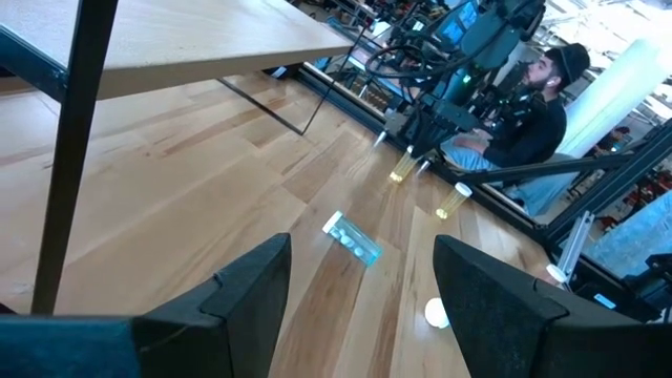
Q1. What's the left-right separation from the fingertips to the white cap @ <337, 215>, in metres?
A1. left by 0.012

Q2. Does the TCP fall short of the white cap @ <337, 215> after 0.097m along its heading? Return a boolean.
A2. True

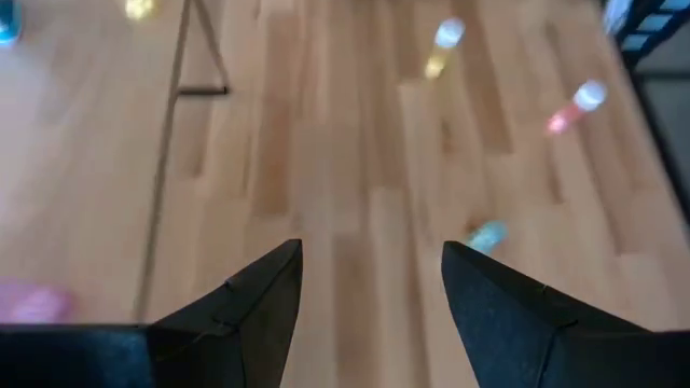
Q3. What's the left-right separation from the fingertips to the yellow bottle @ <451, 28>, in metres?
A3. right by 0.106

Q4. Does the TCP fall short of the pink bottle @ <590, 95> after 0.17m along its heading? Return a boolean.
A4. True

